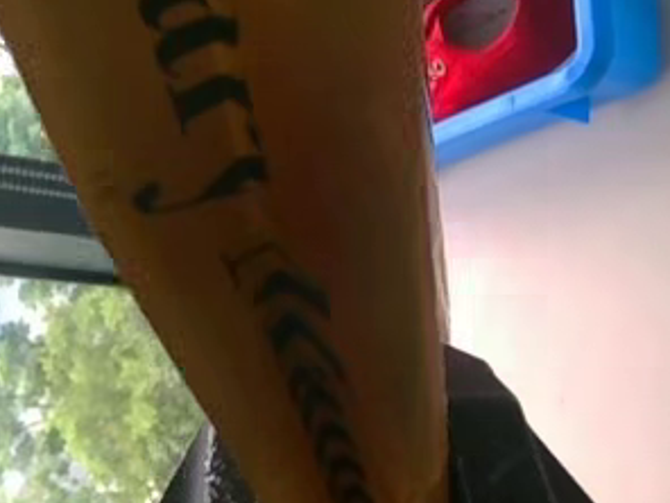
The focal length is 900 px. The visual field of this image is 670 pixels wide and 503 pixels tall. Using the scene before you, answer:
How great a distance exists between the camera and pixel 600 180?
0.419 m

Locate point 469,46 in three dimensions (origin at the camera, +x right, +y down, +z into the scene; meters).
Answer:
(0.066, -0.102, 0.465)

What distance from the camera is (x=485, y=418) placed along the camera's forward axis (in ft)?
0.237

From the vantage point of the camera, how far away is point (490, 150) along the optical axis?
1.567ft

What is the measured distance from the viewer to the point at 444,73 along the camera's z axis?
0.477 meters

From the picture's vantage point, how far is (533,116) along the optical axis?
440mm

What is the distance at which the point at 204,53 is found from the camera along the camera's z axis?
0.049 m

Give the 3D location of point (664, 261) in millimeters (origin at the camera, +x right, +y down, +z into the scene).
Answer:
(138, 5, 389)

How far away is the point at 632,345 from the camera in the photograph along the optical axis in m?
0.395

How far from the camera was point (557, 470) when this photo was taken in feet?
0.224

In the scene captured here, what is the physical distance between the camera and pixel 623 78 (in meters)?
0.403

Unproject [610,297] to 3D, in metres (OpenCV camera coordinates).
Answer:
(0.122, 0.021, 0.408)
